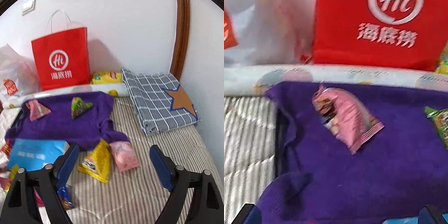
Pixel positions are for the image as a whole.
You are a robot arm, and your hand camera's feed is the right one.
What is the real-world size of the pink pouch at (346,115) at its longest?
~8.6 cm
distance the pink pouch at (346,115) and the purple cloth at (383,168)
~7.8 cm
